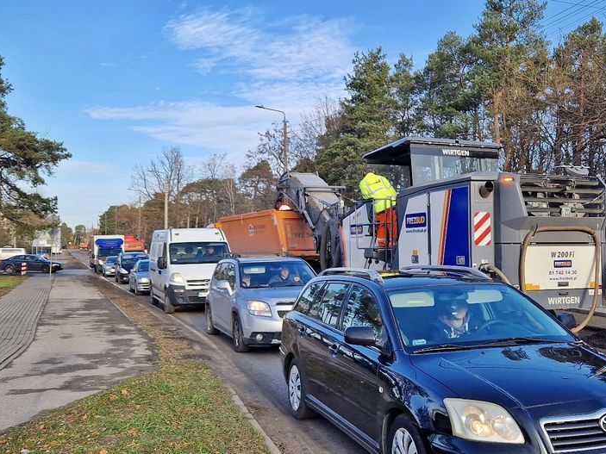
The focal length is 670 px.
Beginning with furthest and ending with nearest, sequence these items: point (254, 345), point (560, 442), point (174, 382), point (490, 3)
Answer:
1. point (490, 3)
2. point (254, 345)
3. point (174, 382)
4. point (560, 442)

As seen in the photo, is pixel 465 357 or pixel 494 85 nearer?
pixel 465 357

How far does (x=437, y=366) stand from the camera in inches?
171

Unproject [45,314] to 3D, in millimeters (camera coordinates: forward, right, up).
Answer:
(17773, -6460, -2202)

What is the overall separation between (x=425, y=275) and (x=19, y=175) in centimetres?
3176

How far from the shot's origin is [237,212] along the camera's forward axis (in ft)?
200

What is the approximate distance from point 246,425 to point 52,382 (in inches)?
142

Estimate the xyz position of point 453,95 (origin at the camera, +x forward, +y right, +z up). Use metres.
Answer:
(33.88, 7.75, 6.79)

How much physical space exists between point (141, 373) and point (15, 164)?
27.8 meters

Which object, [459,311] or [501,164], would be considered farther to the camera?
[501,164]

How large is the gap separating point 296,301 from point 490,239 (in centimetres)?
373

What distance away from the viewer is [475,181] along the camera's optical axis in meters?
9.62

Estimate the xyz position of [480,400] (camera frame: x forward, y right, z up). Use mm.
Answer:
(3841, 1038, -1016)

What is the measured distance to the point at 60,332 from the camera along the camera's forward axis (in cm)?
1393

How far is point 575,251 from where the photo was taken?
967 centimetres

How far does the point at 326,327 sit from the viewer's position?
19.8 ft

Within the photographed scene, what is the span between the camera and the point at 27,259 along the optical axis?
5220cm

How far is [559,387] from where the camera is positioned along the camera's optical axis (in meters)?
3.90

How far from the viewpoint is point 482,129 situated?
28.8 meters

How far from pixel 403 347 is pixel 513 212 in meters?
5.25

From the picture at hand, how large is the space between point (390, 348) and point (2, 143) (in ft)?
100

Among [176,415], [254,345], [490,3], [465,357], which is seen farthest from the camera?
[490,3]

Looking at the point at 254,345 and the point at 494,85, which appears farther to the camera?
the point at 494,85
